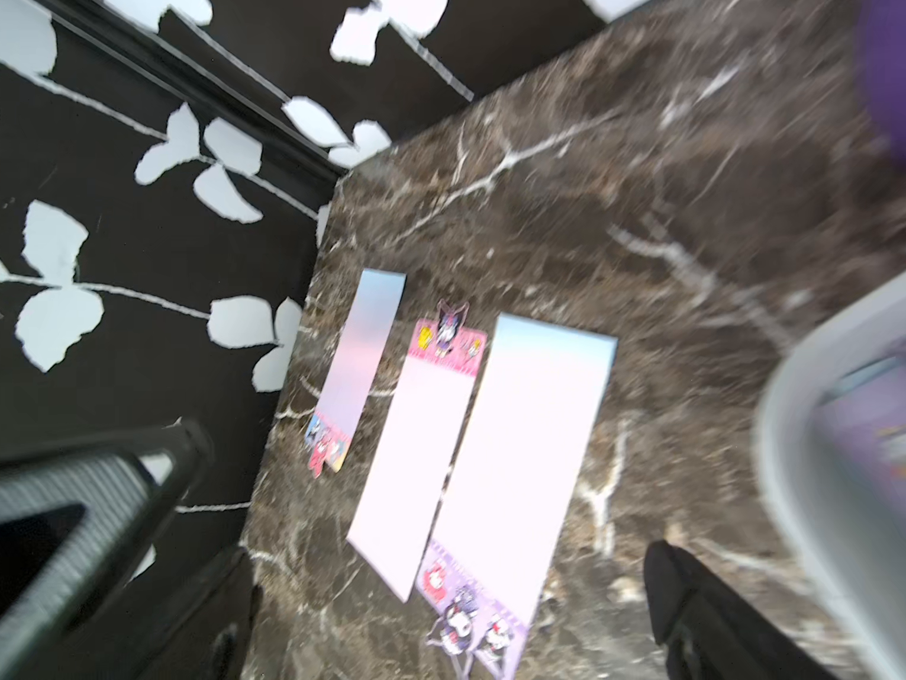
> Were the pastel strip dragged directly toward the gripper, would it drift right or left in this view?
right
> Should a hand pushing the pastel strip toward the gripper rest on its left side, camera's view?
yes
